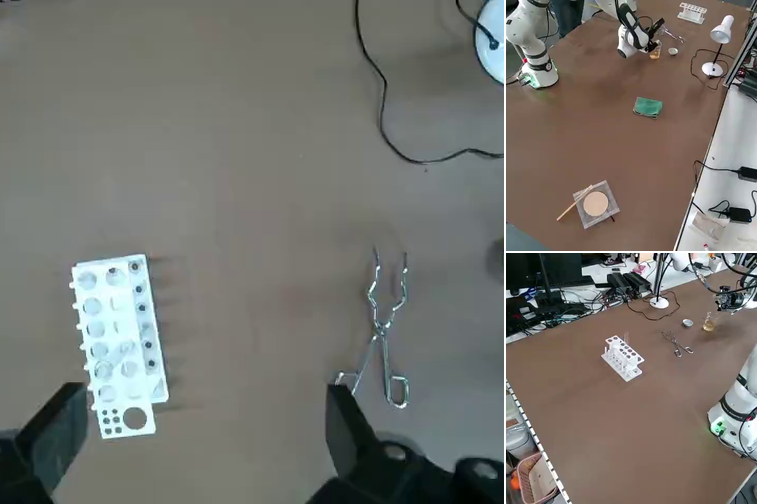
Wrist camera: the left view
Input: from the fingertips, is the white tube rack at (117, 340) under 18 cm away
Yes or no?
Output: no
